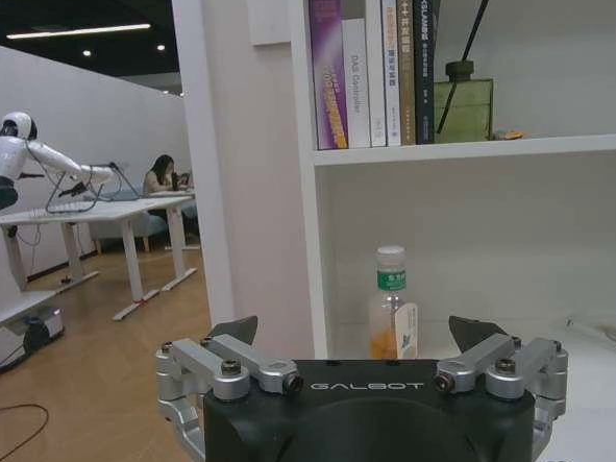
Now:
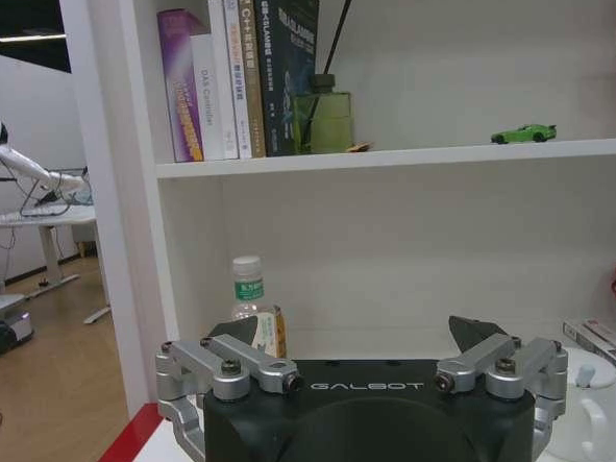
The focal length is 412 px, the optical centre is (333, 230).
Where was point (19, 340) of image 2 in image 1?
[51, 337]
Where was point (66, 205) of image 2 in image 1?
[92, 202]
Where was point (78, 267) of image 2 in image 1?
[97, 264]
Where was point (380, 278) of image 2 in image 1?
[490, 270]
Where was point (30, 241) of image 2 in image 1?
[53, 238]
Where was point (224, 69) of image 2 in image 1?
[377, 54]
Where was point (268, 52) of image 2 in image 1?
[425, 37]
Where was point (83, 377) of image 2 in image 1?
[122, 373]
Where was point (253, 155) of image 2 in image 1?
[403, 143]
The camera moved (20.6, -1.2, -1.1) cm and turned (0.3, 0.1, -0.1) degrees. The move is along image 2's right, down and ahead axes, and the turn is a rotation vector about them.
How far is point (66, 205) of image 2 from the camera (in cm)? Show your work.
Same point in image 1: (92, 202)
Lens distortion: small
Without the rotation = (92, 202) rotated by (-0.3, -0.1, 0.1) degrees = (91, 204)
Disparity in x = 91 - 66 = 25 px
Pixels from centre = 91 - 333 = -242 px
Depth = (focal length × move right - pixels from centre × move ahead) / disparity = (412 × 20.6 - (-242) × (-1.1)) / 25 = (8487.2 - 266.2) / 25 = 8221 / 25 = 328.8 cm
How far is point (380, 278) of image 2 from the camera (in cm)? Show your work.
Same point in image 1: (490, 270)
Lens distortion: small
Without the rotation = (490, 270) rotated by (-0.3, -0.1, 0.1) degrees = (489, 272)
Disparity in x = 489 - 380 = 109 px
Pixels from centre = 489 - 333 = 156 px
Depth = (focal length × move right - pixels from centre × move ahead) / disparity = (412 × 20.6 - 156 × (-1.1)) / 109 = (8487.2 - (-171.6)) / 109 = 8658.8 / 109 = 79.4 cm
